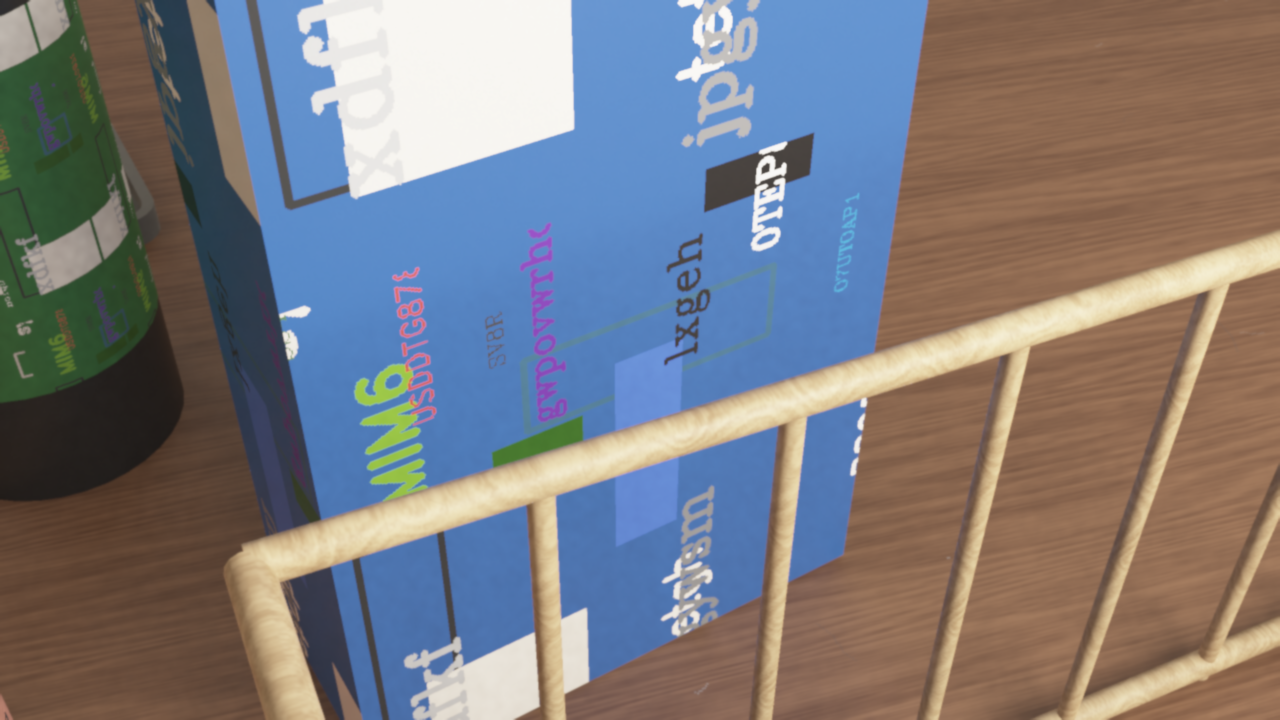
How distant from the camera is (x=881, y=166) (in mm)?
314

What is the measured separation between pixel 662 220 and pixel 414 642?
4.50 inches

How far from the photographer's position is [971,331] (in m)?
0.242

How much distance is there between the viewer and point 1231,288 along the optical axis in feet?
1.650

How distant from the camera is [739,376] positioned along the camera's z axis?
330 mm

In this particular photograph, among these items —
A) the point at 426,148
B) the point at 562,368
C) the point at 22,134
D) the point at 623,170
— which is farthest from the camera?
the point at 22,134

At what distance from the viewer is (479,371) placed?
0.927ft

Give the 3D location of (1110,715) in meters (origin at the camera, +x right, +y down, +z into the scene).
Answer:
(0.120, 0.091, 0.358)

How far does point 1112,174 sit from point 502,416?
1.160 feet

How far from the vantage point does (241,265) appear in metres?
0.263

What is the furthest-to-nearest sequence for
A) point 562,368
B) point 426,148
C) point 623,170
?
point 562,368, point 623,170, point 426,148

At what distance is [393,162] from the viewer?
243 millimetres

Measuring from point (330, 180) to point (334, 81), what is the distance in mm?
18

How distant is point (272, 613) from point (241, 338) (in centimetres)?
10.9

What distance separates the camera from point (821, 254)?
0.320 metres

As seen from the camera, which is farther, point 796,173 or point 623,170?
point 796,173

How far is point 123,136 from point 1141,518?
43.9 cm

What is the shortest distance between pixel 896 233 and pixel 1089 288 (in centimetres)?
27.7

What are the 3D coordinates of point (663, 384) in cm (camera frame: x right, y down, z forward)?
(0.5, 0.6, 31.6)

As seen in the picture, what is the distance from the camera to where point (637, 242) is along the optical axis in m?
0.286

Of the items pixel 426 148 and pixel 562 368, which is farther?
pixel 562 368

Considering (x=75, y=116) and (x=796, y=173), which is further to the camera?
(x=75, y=116)

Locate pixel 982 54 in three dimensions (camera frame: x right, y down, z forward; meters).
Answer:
(0.155, -0.138, 0.633)
